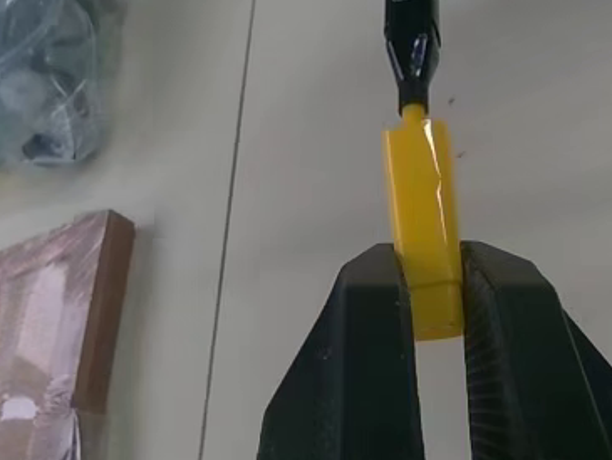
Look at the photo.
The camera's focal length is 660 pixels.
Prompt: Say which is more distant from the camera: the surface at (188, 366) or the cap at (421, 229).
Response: the surface at (188, 366)

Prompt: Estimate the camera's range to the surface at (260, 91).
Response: roughly 30.5 centimetres

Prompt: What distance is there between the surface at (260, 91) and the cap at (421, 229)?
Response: roughly 21.8 centimetres

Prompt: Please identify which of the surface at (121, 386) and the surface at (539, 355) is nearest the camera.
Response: the surface at (539, 355)

